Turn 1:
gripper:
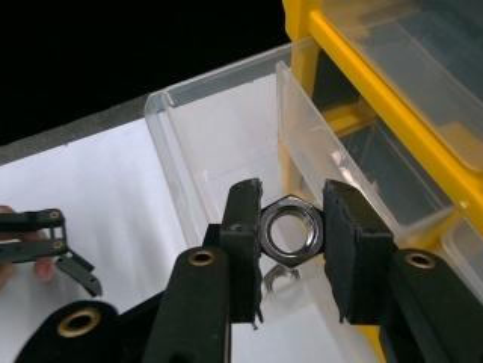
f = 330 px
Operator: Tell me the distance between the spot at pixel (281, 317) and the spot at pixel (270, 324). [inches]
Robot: 0.5 in
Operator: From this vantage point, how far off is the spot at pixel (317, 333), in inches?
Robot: 11.4 in
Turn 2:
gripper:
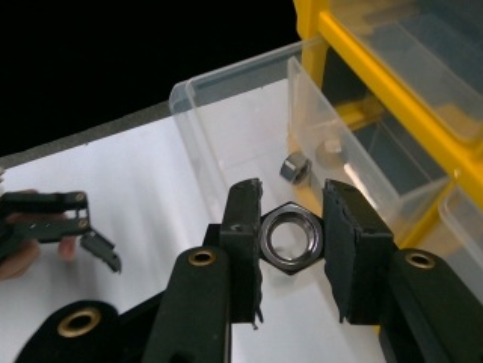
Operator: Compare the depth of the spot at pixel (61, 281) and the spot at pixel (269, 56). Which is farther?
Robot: the spot at pixel (61, 281)
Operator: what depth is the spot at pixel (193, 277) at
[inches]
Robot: 2.5 in
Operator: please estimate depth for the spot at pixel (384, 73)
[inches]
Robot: 6.4 in
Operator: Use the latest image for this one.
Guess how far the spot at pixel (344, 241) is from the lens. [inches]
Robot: 3.1 in
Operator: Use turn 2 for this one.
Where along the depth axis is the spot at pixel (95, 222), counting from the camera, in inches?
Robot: 14.8 in
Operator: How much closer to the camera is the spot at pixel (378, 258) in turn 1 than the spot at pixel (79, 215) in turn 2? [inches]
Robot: 7.7 in
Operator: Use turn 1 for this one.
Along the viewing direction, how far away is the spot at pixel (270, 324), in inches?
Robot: 11.7 in
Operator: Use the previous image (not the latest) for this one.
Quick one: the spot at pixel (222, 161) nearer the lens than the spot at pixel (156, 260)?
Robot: yes
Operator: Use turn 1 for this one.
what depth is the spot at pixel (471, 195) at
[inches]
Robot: 4.4 in
